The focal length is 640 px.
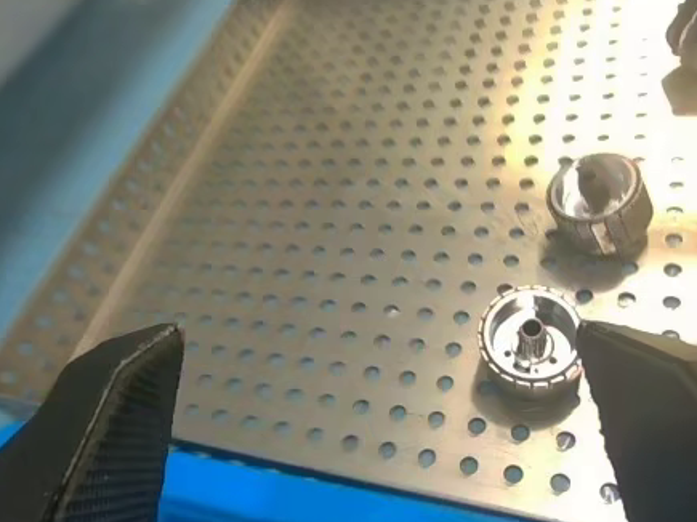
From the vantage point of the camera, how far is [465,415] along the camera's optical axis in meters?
0.231

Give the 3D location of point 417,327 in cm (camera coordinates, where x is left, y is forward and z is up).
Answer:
(-2.8, 26.1, -2.8)

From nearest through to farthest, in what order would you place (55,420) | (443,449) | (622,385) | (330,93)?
(55,420) < (622,385) < (443,449) < (330,93)

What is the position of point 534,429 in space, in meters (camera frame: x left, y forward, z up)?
(-0.065, 0.220, -0.059)

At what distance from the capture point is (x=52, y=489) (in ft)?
0.195

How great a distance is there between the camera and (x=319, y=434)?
0.798 ft

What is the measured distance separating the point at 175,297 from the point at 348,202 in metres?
0.101

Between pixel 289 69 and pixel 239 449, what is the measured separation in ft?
0.871

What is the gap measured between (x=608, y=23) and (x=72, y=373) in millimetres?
353

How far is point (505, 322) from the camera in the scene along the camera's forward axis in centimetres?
23.3

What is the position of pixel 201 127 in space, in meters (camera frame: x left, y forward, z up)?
(0.093, 0.394, 0.084)

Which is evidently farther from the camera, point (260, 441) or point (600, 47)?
point (600, 47)

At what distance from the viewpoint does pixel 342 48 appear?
0.415 metres

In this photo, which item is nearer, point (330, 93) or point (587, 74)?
point (587, 74)

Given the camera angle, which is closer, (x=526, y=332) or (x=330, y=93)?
(x=526, y=332)

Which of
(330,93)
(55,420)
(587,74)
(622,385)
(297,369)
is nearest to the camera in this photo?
(55,420)

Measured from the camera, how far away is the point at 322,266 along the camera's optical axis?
0.980 ft

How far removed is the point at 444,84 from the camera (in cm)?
35.9

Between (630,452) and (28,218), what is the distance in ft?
1.306

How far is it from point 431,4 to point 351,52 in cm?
6.1

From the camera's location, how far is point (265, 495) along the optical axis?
0.172 meters

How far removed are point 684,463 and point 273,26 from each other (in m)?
0.440

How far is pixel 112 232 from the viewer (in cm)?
33.6
